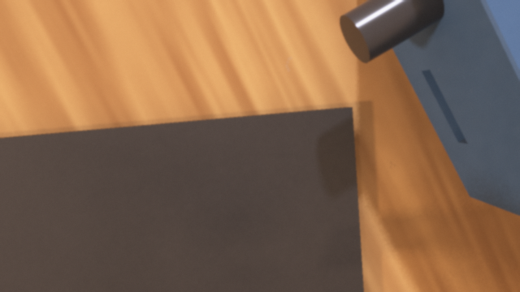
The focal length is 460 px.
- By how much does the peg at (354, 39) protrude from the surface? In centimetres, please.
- 1.7 cm
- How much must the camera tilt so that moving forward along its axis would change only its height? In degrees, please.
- 8 deg
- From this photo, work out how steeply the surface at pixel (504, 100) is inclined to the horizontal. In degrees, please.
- 90 deg
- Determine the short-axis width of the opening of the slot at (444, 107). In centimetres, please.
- 0.4 cm
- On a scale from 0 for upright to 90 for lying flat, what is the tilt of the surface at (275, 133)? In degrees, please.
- 90 deg
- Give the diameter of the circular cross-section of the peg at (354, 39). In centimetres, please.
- 1.1 cm
